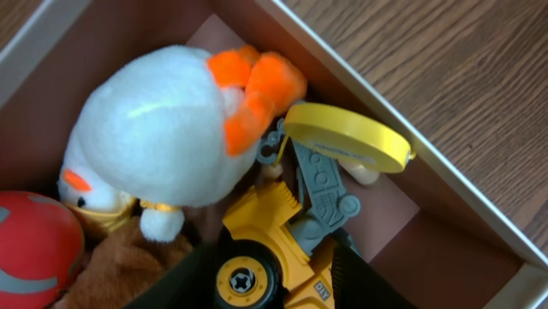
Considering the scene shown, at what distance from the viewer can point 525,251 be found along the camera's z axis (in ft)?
0.33

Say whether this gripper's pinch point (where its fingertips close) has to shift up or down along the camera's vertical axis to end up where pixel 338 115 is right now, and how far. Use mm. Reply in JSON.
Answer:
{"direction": "up", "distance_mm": 47}

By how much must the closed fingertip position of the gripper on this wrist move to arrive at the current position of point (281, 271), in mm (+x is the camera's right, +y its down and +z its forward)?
(4, 20, 32)

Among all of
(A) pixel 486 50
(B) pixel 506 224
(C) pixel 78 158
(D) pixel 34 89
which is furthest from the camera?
(A) pixel 486 50

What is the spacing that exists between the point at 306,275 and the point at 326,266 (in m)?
0.01

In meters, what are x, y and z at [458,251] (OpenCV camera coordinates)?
(0.089, 0.047, 0.134)

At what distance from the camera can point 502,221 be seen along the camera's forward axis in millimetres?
94

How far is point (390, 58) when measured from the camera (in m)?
0.18

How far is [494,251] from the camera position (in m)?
0.12

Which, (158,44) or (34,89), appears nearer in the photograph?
(34,89)

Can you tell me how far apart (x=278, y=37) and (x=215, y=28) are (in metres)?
0.08

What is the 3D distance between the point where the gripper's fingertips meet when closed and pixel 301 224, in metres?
0.04

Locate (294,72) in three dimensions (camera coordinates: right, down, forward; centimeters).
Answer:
(0.9, -3.7, 12.6)

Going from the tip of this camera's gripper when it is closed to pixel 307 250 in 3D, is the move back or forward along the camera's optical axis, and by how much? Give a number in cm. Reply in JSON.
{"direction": "forward", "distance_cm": 3.5}

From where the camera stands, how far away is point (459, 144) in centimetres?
18.2

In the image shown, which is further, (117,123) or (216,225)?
(216,225)

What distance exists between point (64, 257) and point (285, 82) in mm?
129

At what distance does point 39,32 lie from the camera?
0.10m

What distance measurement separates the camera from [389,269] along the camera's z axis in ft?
0.54

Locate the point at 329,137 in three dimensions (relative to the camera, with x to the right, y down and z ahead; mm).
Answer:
(20, -6, 103)

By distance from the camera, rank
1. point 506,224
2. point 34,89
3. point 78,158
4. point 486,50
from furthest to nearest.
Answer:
point 486,50 > point 78,158 > point 34,89 > point 506,224

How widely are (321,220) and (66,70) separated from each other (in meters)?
0.13

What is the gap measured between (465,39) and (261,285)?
19.3cm

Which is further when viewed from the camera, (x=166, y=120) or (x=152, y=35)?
(x=152, y=35)

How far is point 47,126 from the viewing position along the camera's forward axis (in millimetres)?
135

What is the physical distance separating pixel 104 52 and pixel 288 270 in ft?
0.44

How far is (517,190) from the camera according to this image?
18.4 centimetres
